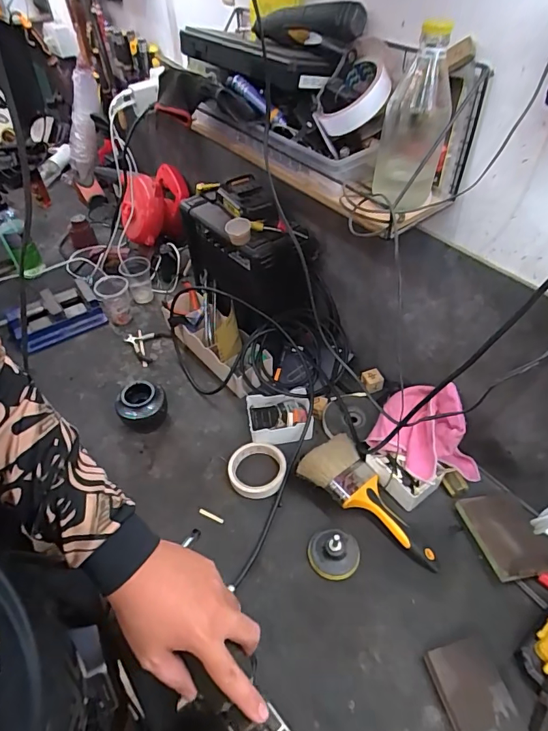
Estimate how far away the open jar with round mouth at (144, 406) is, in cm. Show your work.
Opposite edges: (114, 406), (167, 406)
Real size ≈ 9.5 cm
Size in the image = 167 - 114 = 53 px
Focal length ≈ 450 px
Depth = focal length · real size / size in the image = 450 · 9.5 / 53 = 80.7 cm
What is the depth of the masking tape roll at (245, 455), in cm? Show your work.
Opposite edges: (227, 471), (286, 471)
Real size ≈ 9.7 cm
Size in the image = 286 - 227 = 59 px
Depth = focal length · real size / size in the image = 450 · 9.7 / 59 = 74.0 cm
